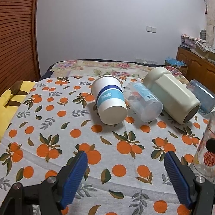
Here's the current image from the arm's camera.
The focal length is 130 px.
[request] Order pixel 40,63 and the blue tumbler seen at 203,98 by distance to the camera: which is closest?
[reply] The blue tumbler seen at 203,98 is closer to the camera.
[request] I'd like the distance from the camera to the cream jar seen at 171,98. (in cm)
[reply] Depth: 25.4 cm.
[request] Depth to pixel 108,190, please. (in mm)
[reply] Depth: 153 mm.
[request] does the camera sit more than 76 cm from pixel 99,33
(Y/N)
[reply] Y.
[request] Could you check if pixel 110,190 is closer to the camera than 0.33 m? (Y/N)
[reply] Y.
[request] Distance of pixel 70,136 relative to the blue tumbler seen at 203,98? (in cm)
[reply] Best guess: 35.3 cm.
